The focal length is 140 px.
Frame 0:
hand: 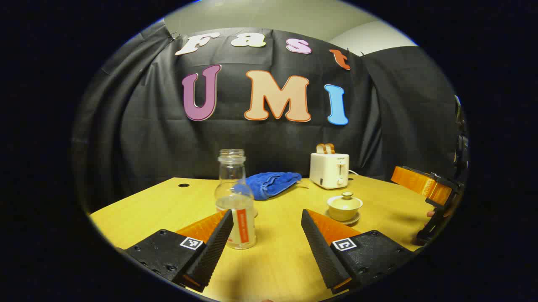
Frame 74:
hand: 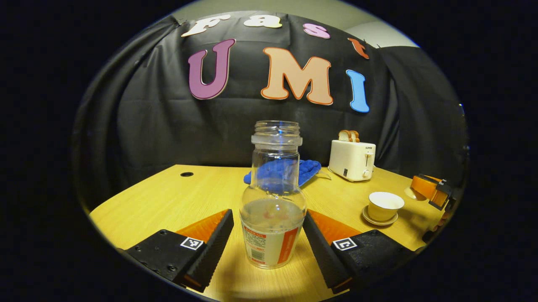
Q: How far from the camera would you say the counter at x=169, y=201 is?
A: Depth: 251 mm.
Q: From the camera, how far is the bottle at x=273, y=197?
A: It's 98 mm away.
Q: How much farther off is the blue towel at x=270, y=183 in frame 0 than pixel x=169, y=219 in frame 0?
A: The gap is 241 mm.
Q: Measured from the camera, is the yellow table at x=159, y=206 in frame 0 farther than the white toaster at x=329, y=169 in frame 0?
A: nope
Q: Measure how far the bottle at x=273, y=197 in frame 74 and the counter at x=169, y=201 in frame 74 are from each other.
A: Around 313 mm.
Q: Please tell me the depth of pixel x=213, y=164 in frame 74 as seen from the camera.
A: Roughly 579 mm from the viewpoint.
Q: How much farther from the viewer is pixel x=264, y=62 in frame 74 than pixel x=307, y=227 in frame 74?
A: 363 mm.
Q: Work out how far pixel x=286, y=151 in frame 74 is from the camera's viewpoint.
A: 96 mm, roughly.
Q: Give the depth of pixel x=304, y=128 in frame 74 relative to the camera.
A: Pixel x=304, y=128 in frame 74 sits about 575 mm away.
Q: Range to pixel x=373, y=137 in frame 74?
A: Around 568 mm.
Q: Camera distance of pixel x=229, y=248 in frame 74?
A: 148 mm or so.
